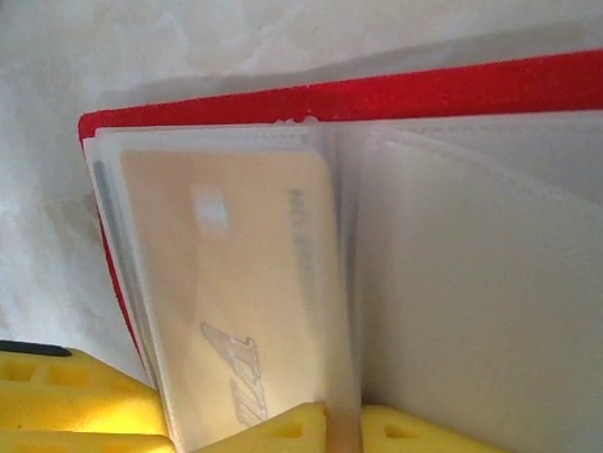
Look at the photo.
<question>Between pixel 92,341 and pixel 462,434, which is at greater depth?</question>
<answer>Pixel 92,341, by depth.</answer>
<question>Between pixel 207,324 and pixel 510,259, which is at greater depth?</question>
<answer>Pixel 207,324, by depth.</answer>
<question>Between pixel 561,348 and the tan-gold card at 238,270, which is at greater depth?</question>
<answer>The tan-gold card at 238,270, by depth.</answer>
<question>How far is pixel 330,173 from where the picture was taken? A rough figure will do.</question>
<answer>Maybe 76 millimeters.</answer>
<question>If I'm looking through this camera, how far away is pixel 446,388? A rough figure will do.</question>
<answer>75 millimeters from the camera.</answer>
